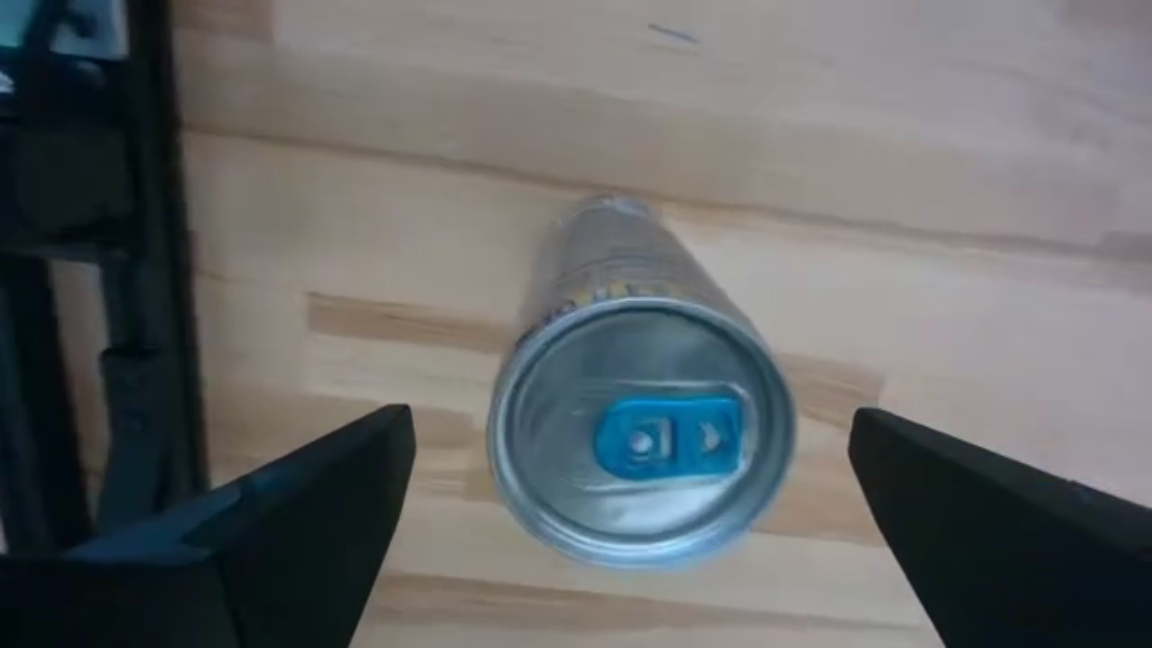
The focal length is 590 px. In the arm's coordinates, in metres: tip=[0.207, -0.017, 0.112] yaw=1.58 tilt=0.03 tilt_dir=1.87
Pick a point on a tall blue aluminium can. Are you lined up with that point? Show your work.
Tall blue aluminium can: pixel (641, 432)
Going straight down, the gripper lands at: (635, 432)
Offset right in the picture ≈ 0.000 m
Offset up in the picture ≈ 0.004 m
Picture right, in the arm's axes = (cos(yaw), sin(yaw)) = (cos(1.58), sin(1.58)) = (-0.009, 1.000)
Picture up, in the arm's axes = (-sin(yaw), cos(yaw)) = (-1.000, -0.009)
Move = offset right × picture right + offset up × picture up = 0.000 × (-0.009, 1.000) + 0.004 × (-1.000, -0.009) = (-0.004, 0.000) m
Goal = tip + move = (0.207, -0.017) + (-0.004, 0.000) = (0.203, -0.017) m
Length of the move = √((-0.004)² + 0.000²) = 0.004 m
Lined up (within 0.02 m)? 0.004 < 0.02, so yes
